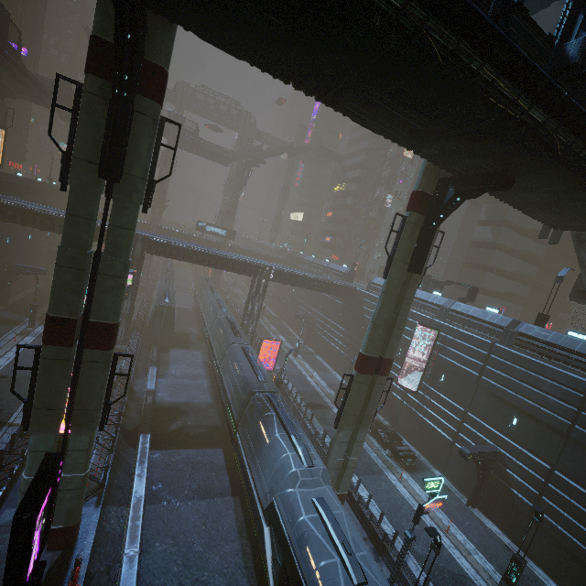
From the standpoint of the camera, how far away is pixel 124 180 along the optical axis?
32.9ft

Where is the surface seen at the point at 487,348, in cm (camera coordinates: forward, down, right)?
(2322, 439, 1542)

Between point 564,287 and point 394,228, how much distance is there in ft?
92.4

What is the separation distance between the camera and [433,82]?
26.8ft

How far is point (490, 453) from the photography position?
2069 centimetres

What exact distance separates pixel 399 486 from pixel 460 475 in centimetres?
570

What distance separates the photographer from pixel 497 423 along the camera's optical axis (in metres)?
21.8

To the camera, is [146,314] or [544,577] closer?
[544,577]

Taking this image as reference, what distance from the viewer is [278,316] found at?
205 ft

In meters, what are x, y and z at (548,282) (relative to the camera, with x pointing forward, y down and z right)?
(45.09, -1.62, 39.39)

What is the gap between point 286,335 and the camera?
5081 cm

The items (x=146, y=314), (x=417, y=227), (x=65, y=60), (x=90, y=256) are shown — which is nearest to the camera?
(x=90, y=256)

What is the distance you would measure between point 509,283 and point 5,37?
60693 millimetres

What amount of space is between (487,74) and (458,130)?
2433 mm

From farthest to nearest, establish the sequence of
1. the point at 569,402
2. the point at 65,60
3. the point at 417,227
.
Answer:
the point at 65,60 > the point at 569,402 > the point at 417,227

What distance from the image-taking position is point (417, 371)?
2892cm

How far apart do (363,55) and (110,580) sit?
71.0ft

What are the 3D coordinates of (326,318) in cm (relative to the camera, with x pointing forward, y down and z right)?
(4516, 388, 515)

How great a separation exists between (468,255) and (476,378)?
23.8 m

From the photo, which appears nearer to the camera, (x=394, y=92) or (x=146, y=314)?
(x=394, y=92)

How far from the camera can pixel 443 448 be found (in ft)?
82.3

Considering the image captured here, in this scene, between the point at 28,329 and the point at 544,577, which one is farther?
the point at 28,329

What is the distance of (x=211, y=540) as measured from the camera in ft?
50.6
